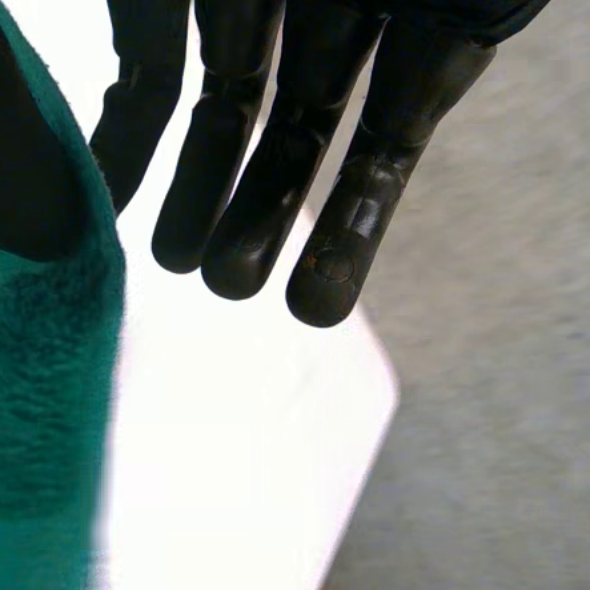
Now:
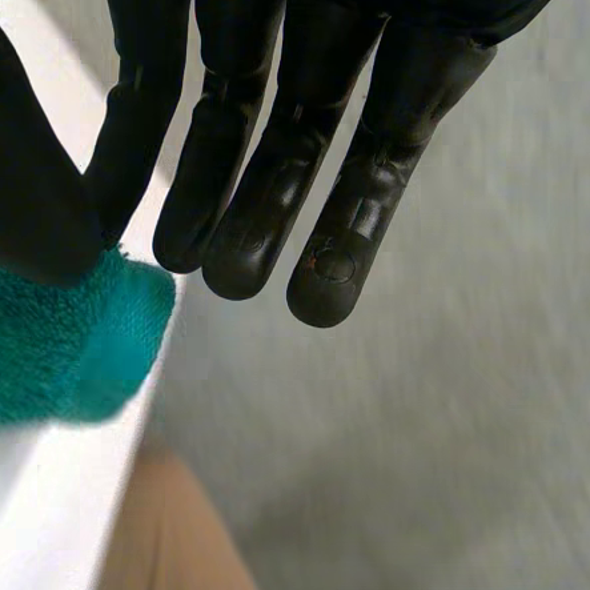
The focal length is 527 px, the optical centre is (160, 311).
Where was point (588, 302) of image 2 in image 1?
out of view
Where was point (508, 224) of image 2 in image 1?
out of view
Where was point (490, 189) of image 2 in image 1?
out of view
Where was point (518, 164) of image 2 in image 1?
out of view
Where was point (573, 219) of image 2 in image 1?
out of view
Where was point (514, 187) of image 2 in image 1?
out of view
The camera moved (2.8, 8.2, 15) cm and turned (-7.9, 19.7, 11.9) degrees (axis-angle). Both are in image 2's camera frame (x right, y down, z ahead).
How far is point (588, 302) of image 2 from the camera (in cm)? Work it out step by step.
Match in image 1: out of view, so can't triangulate
Depth ≈ 63.5 cm
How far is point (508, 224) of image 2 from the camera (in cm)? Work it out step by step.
Match in image 1: out of view, so can't triangulate
Depth ≈ 61.5 cm
